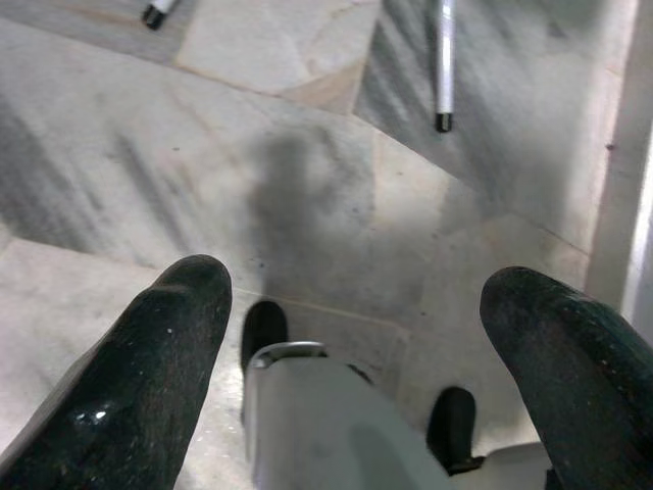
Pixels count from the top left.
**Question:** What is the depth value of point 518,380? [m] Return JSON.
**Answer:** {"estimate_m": 0.088}

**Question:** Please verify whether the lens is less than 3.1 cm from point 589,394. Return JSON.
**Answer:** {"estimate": false}

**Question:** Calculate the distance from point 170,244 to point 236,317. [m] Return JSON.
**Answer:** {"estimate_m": 0.147}

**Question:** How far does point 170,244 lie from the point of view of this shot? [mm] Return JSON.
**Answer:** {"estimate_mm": 622}

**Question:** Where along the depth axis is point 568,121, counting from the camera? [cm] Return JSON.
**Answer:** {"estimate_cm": 77.1}

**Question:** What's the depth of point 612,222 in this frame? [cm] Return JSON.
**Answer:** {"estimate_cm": 72.4}

